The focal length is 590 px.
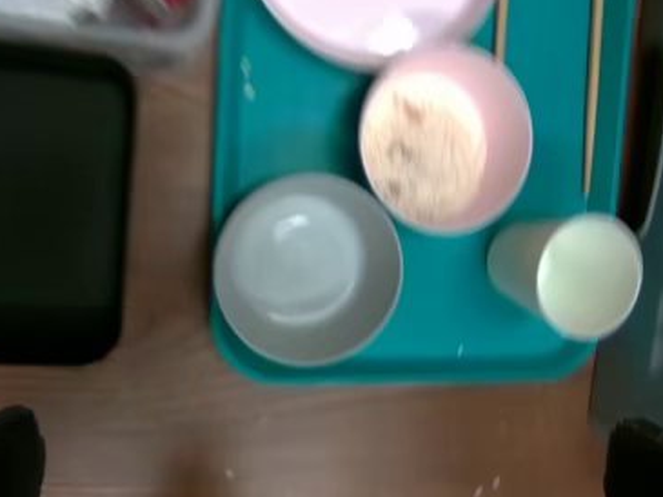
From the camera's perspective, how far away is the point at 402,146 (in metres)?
0.41

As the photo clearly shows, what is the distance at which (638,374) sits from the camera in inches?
17.58

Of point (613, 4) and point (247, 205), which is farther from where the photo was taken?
point (613, 4)

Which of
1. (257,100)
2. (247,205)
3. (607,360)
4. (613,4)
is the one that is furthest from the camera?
(607,360)

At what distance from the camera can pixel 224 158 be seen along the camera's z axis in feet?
1.29

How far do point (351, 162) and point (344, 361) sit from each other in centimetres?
14.5

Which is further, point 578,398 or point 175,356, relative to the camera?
point 578,398

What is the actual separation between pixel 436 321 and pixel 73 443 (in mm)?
269

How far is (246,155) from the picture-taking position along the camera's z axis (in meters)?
0.40

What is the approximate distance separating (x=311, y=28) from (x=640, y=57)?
0.27 m

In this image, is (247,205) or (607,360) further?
(607,360)

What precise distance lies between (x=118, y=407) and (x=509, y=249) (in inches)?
11.43

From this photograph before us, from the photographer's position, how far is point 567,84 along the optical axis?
446 mm

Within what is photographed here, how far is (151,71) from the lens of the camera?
1.250 ft

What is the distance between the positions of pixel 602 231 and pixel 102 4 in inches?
13.19

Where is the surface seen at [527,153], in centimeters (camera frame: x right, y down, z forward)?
(13.1, -6.4, 39.3)

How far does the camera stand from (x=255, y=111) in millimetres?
398

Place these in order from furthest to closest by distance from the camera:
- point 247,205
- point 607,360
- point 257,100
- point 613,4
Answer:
point 607,360 → point 613,4 → point 257,100 → point 247,205

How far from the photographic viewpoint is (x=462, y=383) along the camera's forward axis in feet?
1.51

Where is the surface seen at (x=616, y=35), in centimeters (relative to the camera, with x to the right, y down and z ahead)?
(21.6, -16.2, 44.1)

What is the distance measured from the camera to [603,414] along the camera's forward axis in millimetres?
477

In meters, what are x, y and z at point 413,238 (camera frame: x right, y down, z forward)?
(0.059, -0.008, 0.433)

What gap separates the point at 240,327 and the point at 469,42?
0.26 meters
